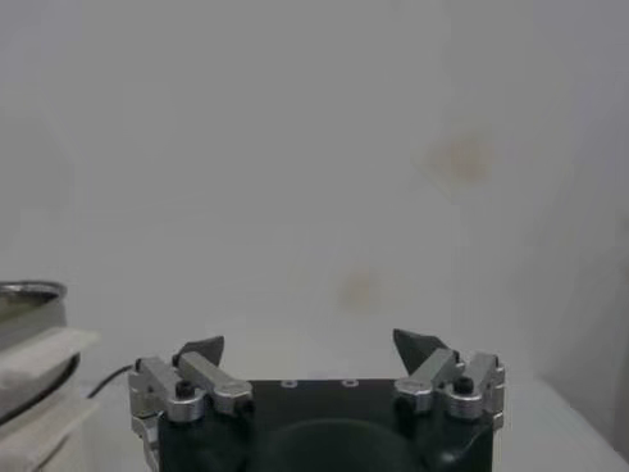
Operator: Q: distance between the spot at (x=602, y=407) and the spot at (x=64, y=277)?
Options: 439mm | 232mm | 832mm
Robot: 832mm
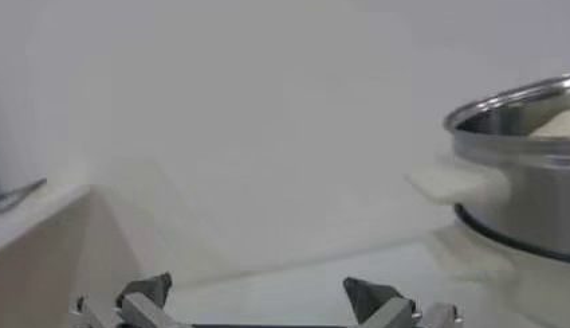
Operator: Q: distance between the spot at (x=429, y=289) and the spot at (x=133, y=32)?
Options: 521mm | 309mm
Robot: 521mm
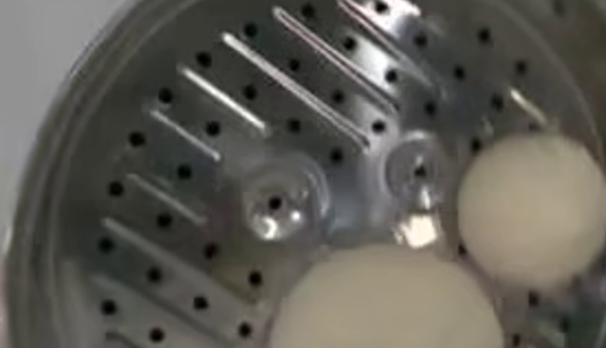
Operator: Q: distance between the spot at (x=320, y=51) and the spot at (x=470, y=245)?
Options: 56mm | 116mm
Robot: 116mm
